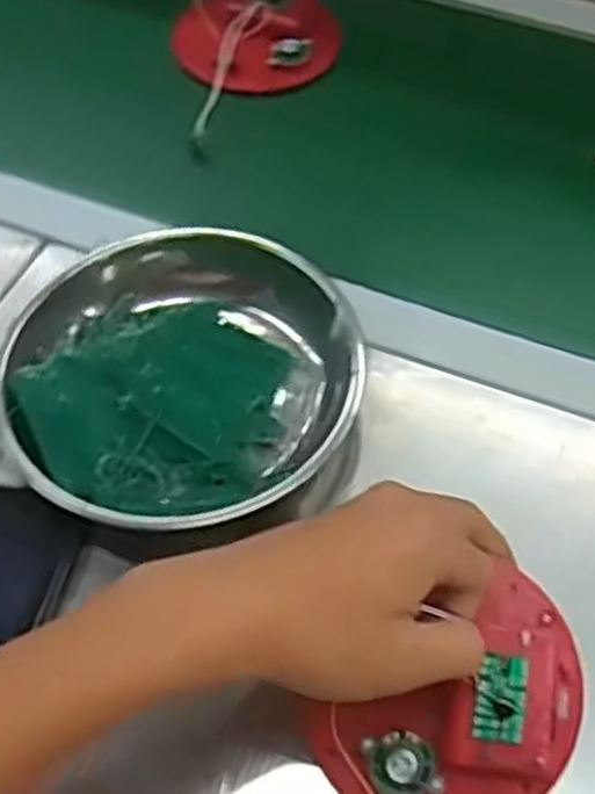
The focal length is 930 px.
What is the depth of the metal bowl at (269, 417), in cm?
49.9
